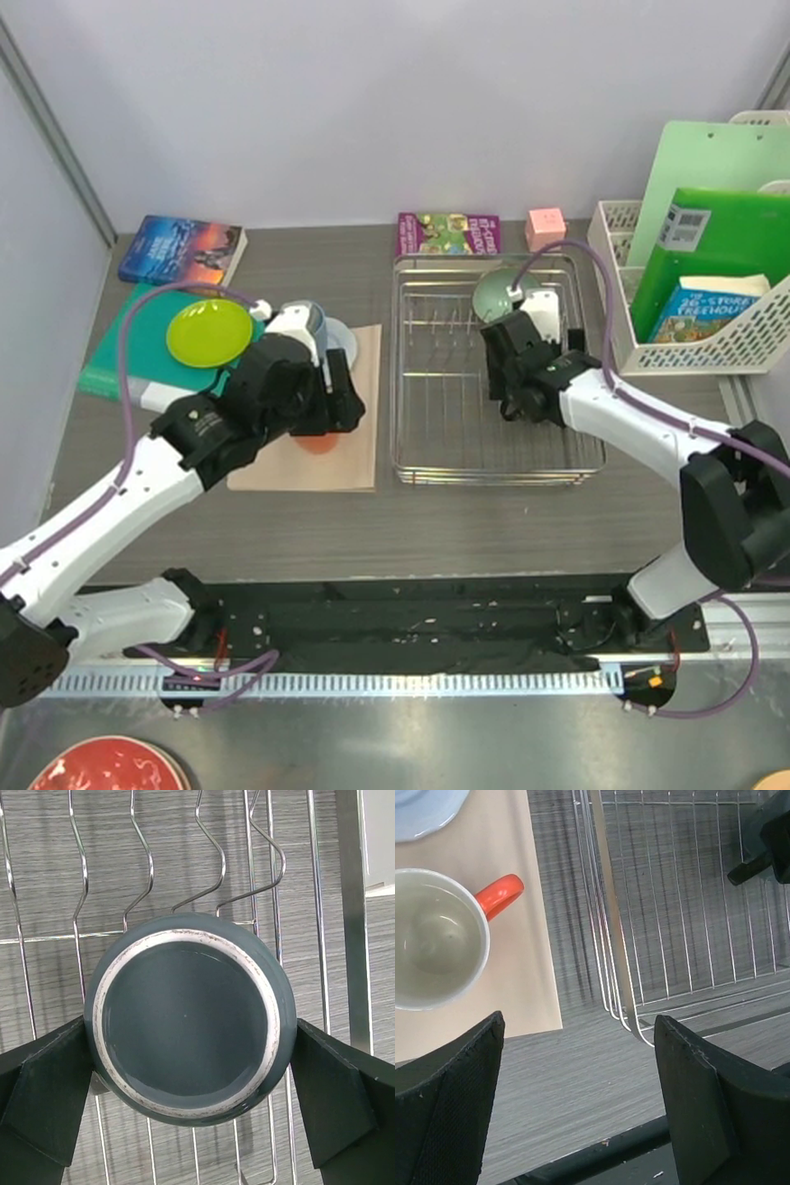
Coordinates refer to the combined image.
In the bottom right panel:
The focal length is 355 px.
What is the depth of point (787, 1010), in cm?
44.9
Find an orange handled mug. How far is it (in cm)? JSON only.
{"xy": [414, 940], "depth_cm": 29.0}
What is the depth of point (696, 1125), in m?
0.096
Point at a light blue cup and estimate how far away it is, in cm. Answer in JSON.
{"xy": [776, 804], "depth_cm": 32.7}
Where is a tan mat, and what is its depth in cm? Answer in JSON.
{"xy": [409, 1030], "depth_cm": 29.3}
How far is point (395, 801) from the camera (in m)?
0.273
